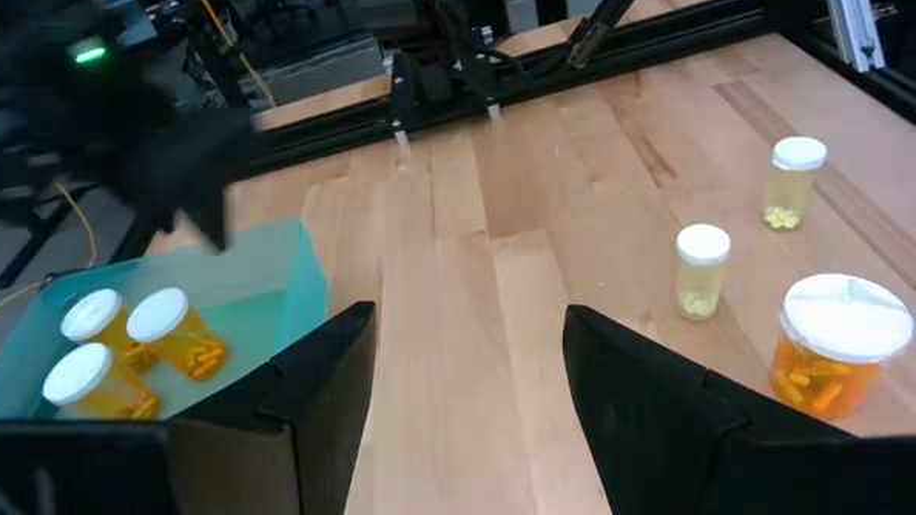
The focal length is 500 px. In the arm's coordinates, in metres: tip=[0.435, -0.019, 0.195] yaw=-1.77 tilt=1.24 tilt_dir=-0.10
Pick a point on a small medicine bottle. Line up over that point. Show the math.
Small medicine bottle: pixel (798, 153)
Going straight down, the gripper lands: below the image
Offset right in the image ≈ 0.189 m
Offset up in the image ≈ 0.198 m
Image right, in the arm's axes = (cos(yaw), sin(yaw)) = (cos(-1.77), sin(-1.77)) = (-0.198, -0.980)
Image up, in the arm's axes = (-sin(yaw), cos(yaw)) = (0.980, -0.198)
Move = offset right × image right + offset up × image up = 0.189 × (-0.198, -0.980) + 0.198 × (0.980, -0.198) = (0.157, -0.224) m
Target = tip + move = (0.435, -0.019) + (0.157, -0.224) = (0.592, -0.243) m
Distance to move = √(0.157² + (-0.224)²) = 0.274 m
Lined up already (within 0.02 m)? 0.274 ≥ 0.02, so no
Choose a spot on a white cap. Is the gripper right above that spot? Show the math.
White cap: pixel (845, 316)
Going straight down, the gripper lands: below the image
Offset right in the image ≈ 0.147 m
Offset up in the image ≈ 0.079 m
Image right, in the arm's axes = (cos(yaw), sin(yaw)) = (cos(-1.77), sin(-1.77)) = (-0.198, -0.980)
Image up, in the arm's axes = (-sin(yaw), cos(yaw)) = (0.980, -0.198)
Move = offset right × image right + offset up × image up = 0.147 × (-0.198, -0.980) + 0.079 × (0.980, -0.198) = (0.048, -0.160) m
Target = tip + move = (0.435, -0.019) + (0.048, -0.160) = (0.483, -0.179) m
Distance to move = √(0.048² + (-0.160)²) = 0.167 m
Lined up (within 0.02 m)? 0.167 ≥ 0.02, so no
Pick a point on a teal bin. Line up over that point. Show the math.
Teal bin: pixel (253, 286)
Going straight down, the gripper lands: below the image
Offset right in the image ≈ -0.223 m
Offset up in the image ≈ 0.244 m
Image right, in the arm's axes = (cos(yaw), sin(yaw)) = (cos(-1.77), sin(-1.77)) = (-0.198, -0.980)
Image up, in the arm's axes = (-sin(yaw), cos(yaw)) = (0.980, -0.198)
Move = offset right × image right + offset up × image up = -0.223 × (-0.198, -0.980) + 0.244 × (0.980, -0.198) = (0.283, 0.170) m
Target = tip + move = (0.435, -0.019) + (0.283, 0.170) = (0.718, 0.151) m
Distance to move = √(0.283² + 0.170²) = 0.330 m
Lined up already (within 0.02 m)? 0.330 ≥ 0.02, so no
